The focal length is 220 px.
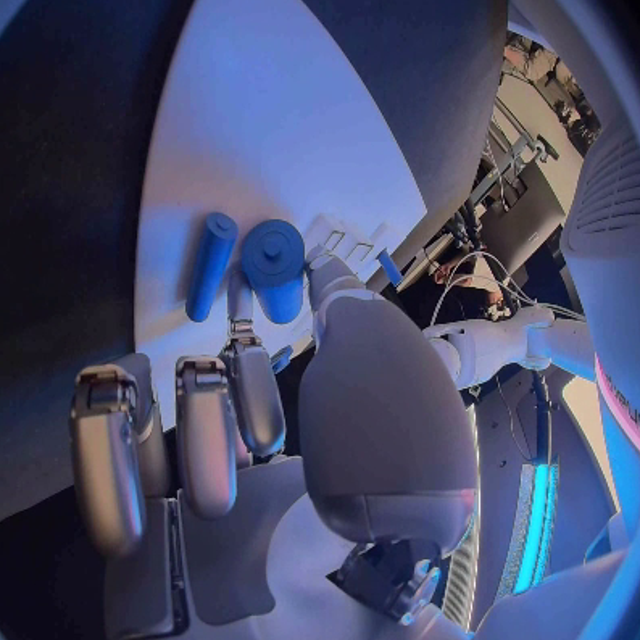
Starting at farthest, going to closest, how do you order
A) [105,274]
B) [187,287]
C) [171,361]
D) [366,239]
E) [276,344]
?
[276,344], [366,239], [171,361], [187,287], [105,274]

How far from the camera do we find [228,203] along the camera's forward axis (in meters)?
0.085

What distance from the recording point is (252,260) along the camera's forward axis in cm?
11.2

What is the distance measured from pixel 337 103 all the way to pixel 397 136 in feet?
0.237

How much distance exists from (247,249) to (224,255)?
30mm

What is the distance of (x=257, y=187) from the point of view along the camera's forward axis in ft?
0.296

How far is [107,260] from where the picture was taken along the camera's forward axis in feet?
0.191

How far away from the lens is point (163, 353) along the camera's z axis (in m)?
0.125

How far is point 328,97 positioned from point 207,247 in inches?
2.92

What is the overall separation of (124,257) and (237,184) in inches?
2.14

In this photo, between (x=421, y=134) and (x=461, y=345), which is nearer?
(x=421, y=134)

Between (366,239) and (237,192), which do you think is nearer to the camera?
(237,192)

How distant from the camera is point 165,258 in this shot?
3.07 inches

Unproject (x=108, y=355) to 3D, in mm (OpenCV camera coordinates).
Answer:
(-124, 16, 88)

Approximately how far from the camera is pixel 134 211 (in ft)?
0.187

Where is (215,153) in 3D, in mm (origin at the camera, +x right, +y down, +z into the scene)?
(-36, -49, 64)

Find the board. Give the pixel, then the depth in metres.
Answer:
[279,128], 0.075 metres

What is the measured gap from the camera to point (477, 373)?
36.1cm
